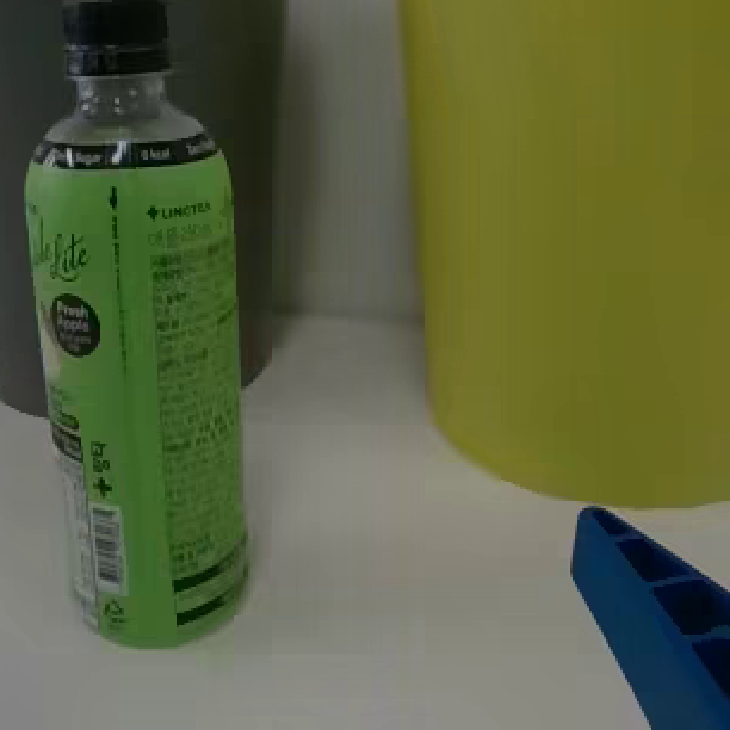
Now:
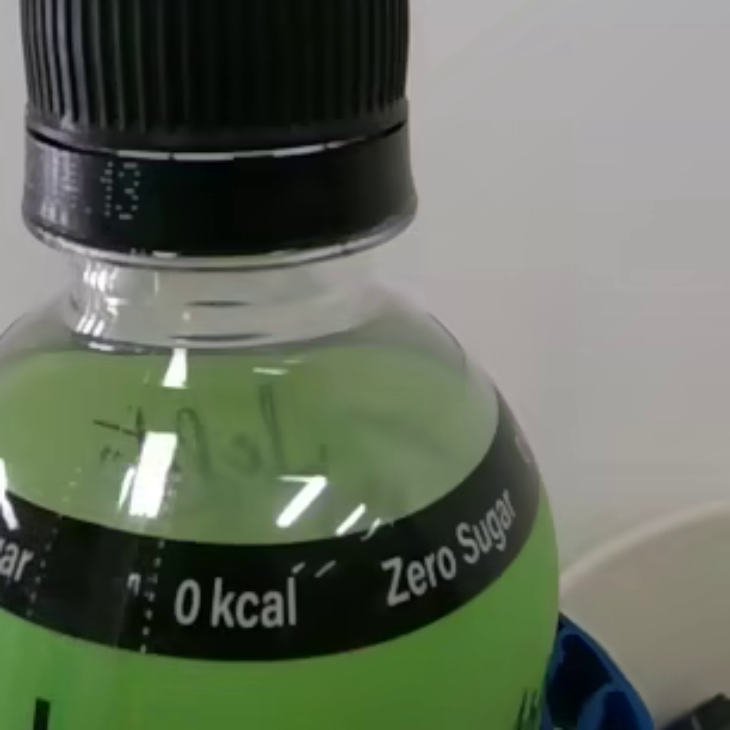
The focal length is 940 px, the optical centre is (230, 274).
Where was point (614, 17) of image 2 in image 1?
out of view
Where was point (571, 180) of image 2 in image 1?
out of view
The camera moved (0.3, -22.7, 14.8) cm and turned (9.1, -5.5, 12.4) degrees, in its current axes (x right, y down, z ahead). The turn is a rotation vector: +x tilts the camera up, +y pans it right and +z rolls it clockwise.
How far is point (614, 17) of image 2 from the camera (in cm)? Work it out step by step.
Match in image 1: out of view, so can't triangulate
Depth ~ 30.8 cm
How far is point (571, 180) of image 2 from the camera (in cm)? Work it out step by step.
Match in image 1: out of view, so can't triangulate
Depth ~ 32.5 cm
